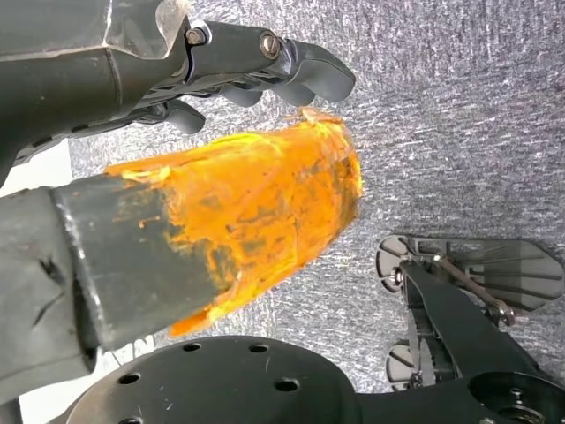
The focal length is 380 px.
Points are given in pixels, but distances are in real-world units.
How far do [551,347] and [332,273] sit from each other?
330 mm

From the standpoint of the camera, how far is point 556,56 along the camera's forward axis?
488 mm

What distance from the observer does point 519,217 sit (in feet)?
1.751

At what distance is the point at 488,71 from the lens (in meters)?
0.530

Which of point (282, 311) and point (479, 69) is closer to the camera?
point (479, 69)

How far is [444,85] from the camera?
562 mm

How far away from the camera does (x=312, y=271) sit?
74.2 centimetres

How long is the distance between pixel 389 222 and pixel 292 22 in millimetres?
391

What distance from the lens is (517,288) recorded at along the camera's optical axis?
1.721ft

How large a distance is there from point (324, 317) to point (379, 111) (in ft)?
1.279

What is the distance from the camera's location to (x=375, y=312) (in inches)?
26.74

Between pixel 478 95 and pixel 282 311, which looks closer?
pixel 478 95

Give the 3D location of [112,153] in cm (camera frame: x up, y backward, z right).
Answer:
(17.0, -106.1, -49.2)

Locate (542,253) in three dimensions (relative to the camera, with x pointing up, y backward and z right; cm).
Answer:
(-5.2, -50.6, 32.6)

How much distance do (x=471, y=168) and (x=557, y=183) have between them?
0.322ft

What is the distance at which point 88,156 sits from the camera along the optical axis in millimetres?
1147

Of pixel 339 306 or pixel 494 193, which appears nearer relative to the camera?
pixel 494 193

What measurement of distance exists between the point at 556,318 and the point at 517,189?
0.579ft

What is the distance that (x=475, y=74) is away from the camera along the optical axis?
0.539 meters

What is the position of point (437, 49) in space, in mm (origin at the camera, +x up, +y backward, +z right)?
(230, -560, 218)

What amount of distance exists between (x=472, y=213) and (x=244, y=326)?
21.20 inches
